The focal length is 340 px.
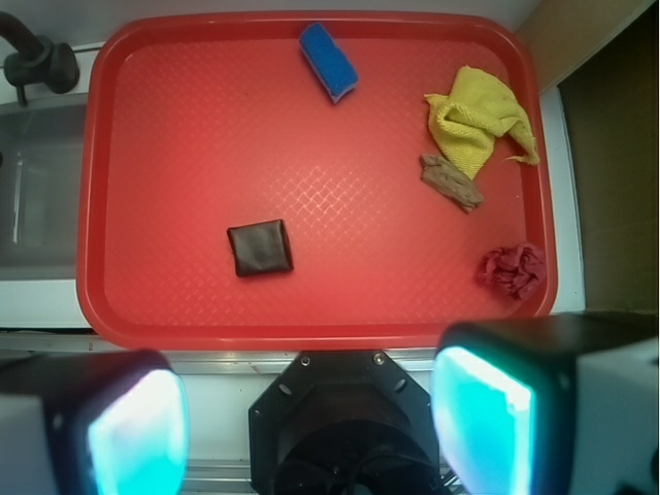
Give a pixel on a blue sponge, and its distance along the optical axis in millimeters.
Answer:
(329, 61), 296 millimeters

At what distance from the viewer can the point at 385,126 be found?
0.306 meters

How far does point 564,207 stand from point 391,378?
9.03 inches

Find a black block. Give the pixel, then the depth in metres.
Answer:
(261, 249), 0.284 metres

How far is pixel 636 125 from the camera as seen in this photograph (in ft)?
0.779

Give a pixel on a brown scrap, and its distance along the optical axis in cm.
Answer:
(451, 183), 29.0 cm

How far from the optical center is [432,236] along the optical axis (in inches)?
11.75

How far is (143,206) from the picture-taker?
0.972ft

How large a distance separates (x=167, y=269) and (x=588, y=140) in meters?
0.397

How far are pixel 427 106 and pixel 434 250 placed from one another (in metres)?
0.133

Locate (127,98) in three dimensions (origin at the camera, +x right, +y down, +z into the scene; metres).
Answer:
(-0.173, -0.143, 0.305)

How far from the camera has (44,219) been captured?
296mm

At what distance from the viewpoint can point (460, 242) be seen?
29.9 cm

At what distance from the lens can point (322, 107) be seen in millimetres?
307

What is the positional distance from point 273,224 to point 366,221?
81mm

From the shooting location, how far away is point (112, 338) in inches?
10.84

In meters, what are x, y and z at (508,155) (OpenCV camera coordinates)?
(0.181, -0.090, 0.306)

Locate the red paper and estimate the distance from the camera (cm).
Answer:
(510, 268), 26.7 cm

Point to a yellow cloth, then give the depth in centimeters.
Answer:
(475,123), 27.4 centimeters

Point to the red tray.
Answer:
[187,155]
